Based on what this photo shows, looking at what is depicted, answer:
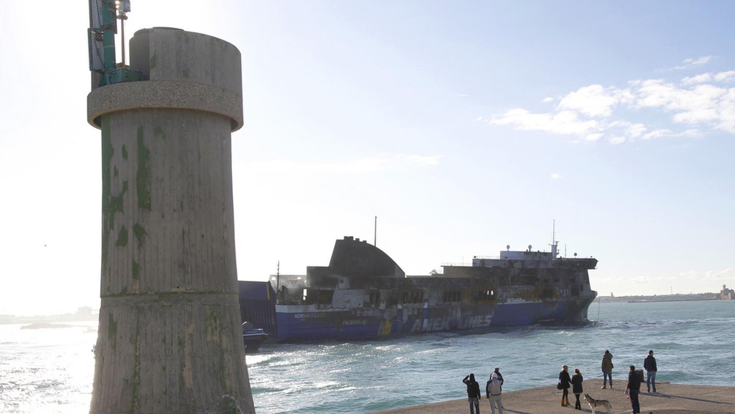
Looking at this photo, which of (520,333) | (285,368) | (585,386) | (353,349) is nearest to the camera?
(585,386)

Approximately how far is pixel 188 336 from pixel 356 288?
52.6m

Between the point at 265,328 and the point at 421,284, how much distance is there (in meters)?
14.8

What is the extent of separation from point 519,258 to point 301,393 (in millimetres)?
46786

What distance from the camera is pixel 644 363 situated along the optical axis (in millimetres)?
19266

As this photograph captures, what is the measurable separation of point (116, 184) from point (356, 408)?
2230 centimetres

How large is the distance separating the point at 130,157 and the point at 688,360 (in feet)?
144

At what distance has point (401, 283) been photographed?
61375mm

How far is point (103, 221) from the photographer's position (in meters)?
6.46

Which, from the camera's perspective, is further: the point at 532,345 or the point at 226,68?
the point at 532,345

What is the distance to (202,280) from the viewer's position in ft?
20.3

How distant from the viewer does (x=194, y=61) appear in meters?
6.35

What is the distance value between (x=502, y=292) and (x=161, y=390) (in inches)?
2523

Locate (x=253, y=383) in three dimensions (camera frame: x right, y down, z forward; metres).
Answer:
(-5.72, 8.84, 35.34)

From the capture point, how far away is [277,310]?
5478 cm

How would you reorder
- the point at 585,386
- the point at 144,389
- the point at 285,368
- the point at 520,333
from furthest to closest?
1. the point at 520,333
2. the point at 285,368
3. the point at 585,386
4. the point at 144,389

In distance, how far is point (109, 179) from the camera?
6.35m

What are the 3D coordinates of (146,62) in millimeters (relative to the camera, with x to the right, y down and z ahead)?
(-2081, -1358, 6629)

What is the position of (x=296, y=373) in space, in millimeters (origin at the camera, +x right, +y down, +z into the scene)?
(-3851, 9051, 38344)

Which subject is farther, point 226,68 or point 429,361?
point 429,361

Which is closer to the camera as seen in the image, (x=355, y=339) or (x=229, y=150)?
(x=229, y=150)

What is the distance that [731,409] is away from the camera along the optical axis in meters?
15.8

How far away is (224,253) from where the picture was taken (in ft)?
21.2
